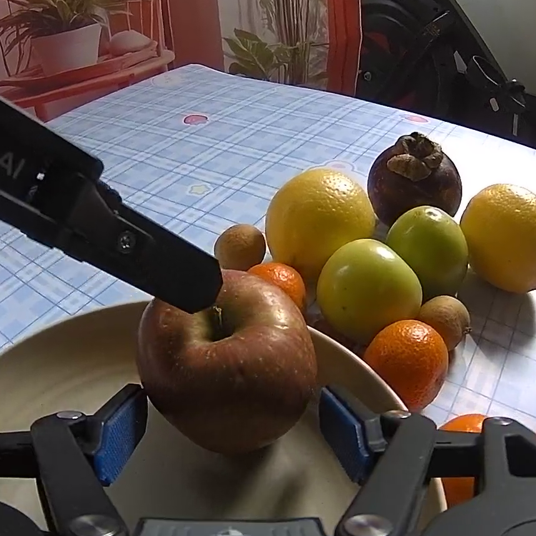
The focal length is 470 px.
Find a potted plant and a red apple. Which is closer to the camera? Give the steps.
Potted plant: pixel (62, 10), depth ~ 75.2 cm
Red apple: pixel (228, 372), depth ~ 12.2 cm
Comparison: 12.2 < 75.2
Answer: red apple
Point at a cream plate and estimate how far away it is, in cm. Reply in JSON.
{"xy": [79, 360], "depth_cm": 20.1}
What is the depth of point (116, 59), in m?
0.861
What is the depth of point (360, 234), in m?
0.223
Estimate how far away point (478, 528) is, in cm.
5.1
